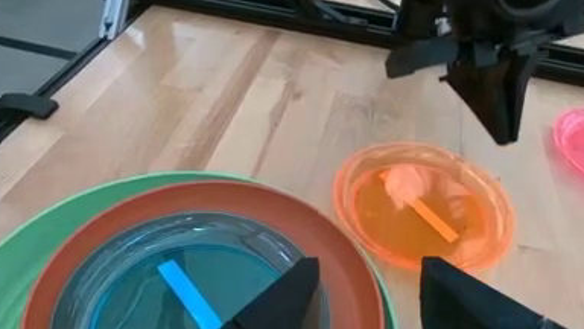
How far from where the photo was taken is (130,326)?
0.289 m

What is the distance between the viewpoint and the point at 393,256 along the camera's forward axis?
1.257 ft

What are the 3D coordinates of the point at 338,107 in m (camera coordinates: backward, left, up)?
(-0.543, -0.052, 0.062)

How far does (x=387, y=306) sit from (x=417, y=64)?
7.00 inches

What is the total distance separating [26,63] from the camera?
2106 mm

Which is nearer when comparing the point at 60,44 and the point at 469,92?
the point at 469,92

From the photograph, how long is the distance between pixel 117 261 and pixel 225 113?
241mm

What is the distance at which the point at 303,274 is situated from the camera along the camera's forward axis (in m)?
0.093

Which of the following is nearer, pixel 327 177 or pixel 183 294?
pixel 183 294

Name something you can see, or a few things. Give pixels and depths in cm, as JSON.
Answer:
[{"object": "red-orange plate", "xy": [355, 294], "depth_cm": 30.0}]

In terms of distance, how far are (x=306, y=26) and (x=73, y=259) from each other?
46.2cm

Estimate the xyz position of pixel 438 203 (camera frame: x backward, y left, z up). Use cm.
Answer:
(-43.4, -13.2, -3.5)

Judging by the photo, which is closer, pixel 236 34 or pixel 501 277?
pixel 501 277

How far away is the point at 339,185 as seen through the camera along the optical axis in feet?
1.447

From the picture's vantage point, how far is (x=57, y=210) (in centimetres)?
32.9

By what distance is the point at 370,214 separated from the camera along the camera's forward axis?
419 mm

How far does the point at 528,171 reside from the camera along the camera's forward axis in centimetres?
48.2

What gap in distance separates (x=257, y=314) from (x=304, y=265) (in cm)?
2.6
